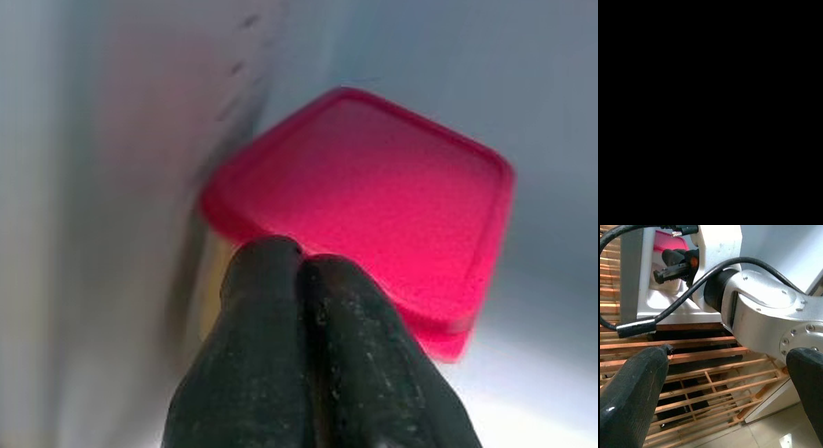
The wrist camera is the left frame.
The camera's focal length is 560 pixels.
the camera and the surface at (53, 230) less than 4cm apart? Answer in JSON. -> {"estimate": false}
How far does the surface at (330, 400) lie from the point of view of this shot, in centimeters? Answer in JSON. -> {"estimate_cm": 6.4}
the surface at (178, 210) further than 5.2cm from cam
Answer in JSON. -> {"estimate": true}
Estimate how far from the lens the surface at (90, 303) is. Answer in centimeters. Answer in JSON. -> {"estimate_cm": 10.4}
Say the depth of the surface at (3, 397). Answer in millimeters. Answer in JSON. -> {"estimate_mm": 104}
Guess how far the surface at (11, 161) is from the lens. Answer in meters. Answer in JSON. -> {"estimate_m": 0.076}
